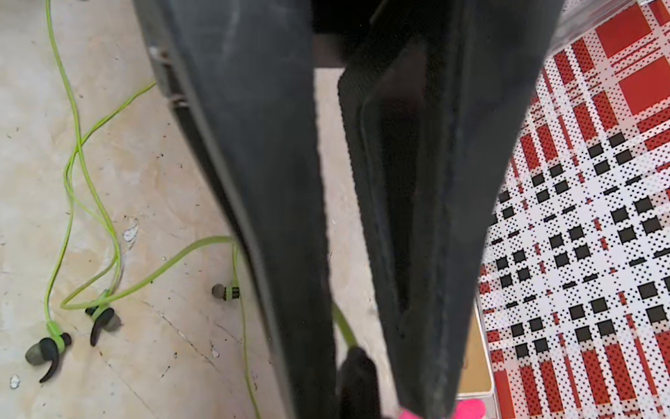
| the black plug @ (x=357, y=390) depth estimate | 9.2 centimetres |
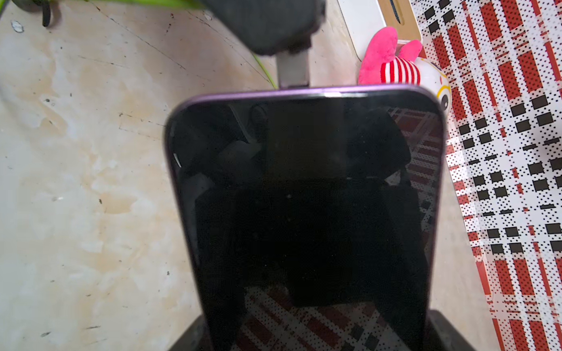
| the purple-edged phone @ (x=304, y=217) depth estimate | 7.8 centimetres |
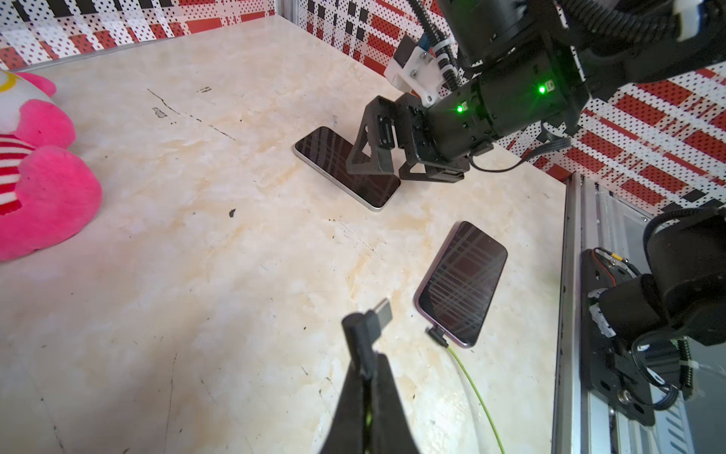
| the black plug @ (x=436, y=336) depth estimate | 25.5 centimetres |
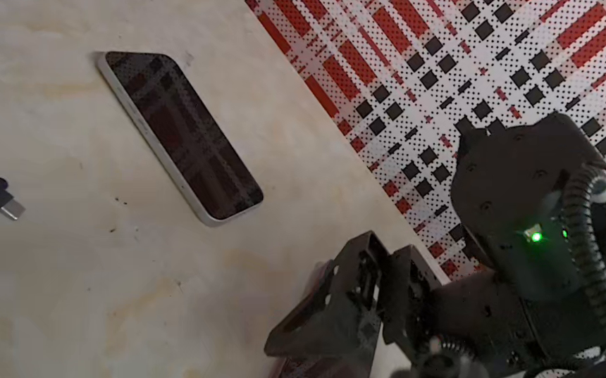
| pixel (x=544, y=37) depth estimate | 56.3 centimetres |
